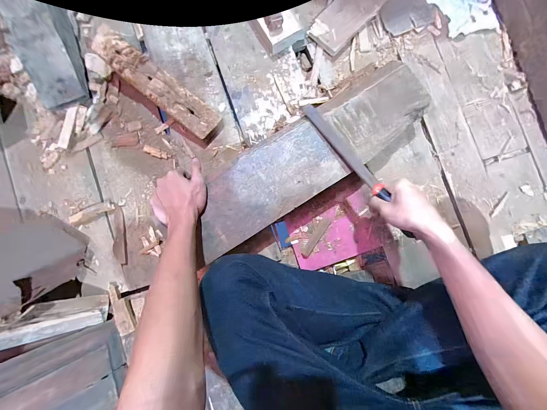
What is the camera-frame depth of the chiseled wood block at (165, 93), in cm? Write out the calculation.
Opposite edges: (92, 40), (215, 138)
True size across the view ~ 33.6 cm
Size in pixels = sqrt((215 - 92)**2 + (138 - 40)**2) = 157 px
Focal length ~ 230 px
Distance = focal length * true size / size in pixels = 230 * 33.6 / 157 = 49.2 cm
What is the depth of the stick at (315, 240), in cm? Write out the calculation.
Opposite edges: (330, 217), (302, 256)
True size across the view ~ 10.5 cm
Size in pixels = sqrt((330 - 302)**2 + (256 - 217)**2) = 48 px
Distance = focal length * true size / size in pixels = 230 * 10.5 / 48 = 50.3 cm
